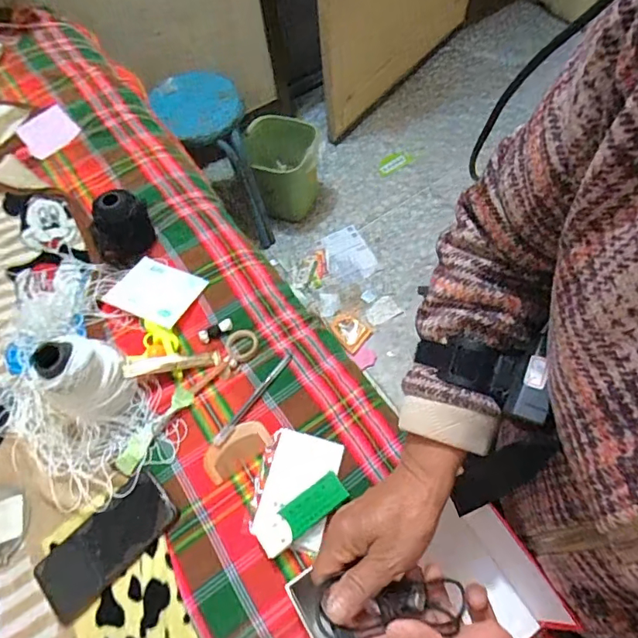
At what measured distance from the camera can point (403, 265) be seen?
1.484 metres

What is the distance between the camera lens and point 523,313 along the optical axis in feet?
1.153

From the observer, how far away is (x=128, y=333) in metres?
0.674

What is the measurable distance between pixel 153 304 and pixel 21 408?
21.5cm

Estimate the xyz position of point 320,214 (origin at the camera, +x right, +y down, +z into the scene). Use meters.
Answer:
(0.007, -0.351, 1.596)

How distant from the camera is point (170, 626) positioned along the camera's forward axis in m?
0.501

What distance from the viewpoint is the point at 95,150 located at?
0.856 m

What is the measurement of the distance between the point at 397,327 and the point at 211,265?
77.4 centimetres

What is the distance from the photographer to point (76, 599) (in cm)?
52.7

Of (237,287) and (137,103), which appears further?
(137,103)

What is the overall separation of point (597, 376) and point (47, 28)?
1.264 meters

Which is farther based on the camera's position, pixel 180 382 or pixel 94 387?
pixel 180 382

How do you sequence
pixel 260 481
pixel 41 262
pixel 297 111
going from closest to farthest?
pixel 260 481 < pixel 41 262 < pixel 297 111

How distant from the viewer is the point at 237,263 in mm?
724

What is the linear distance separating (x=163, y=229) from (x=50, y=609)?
52.0cm

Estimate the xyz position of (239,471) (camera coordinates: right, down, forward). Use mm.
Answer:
(-96, 185, 573)

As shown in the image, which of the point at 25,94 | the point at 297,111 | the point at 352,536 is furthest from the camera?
the point at 297,111

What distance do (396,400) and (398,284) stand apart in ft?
1.216

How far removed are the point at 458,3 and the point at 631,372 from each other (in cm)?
214.4

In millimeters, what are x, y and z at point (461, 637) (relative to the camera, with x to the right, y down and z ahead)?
(100, 225, 335)

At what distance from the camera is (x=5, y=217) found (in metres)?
0.780

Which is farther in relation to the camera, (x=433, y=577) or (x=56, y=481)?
(x=56, y=481)

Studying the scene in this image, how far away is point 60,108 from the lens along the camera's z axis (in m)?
0.903
